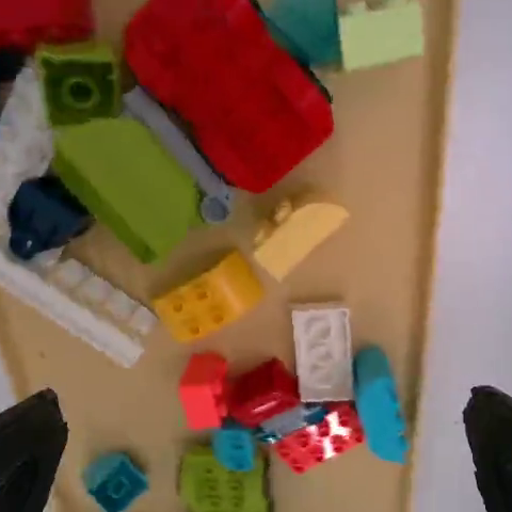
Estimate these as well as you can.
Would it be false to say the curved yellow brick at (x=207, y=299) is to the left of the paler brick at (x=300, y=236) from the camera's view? No
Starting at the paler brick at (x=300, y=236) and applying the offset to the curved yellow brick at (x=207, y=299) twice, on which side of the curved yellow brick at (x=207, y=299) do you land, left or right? Left
